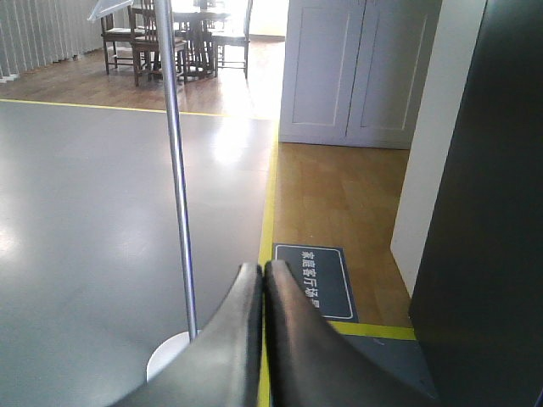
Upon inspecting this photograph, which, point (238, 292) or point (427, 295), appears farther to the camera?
point (427, 295)

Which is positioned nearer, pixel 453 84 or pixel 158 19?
pixel 158 19

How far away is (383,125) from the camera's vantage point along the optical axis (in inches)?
113.95

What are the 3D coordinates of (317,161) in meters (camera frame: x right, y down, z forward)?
(0.353, -0.152, 2.676)

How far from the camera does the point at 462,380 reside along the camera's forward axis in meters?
1.002

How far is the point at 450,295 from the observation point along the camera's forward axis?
3.595 ft

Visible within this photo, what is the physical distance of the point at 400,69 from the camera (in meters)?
2.732

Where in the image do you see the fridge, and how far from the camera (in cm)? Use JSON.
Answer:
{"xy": [483, 212], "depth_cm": 95.8}

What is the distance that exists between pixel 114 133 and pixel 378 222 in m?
1.997

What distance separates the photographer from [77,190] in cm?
222.2

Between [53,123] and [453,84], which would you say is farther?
[53,123]

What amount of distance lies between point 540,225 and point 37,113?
3.613 m

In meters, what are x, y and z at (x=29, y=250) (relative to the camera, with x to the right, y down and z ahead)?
(-0.967, 0.271, 1.737)

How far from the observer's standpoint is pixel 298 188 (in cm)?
232.0

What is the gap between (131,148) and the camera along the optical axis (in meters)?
2.776

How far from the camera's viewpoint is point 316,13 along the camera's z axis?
2.624 m

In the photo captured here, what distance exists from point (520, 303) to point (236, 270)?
1044 mm

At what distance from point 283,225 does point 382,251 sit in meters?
0.454
